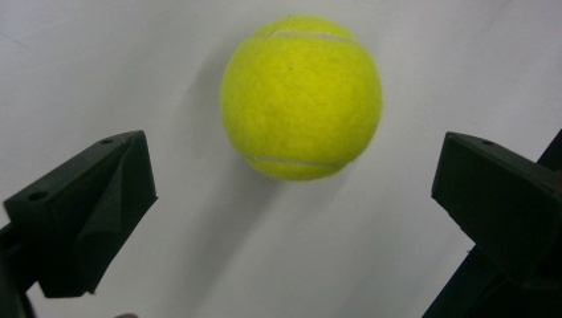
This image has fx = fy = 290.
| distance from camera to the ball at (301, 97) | 3.7 inches |
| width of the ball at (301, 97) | 2.3 inches |
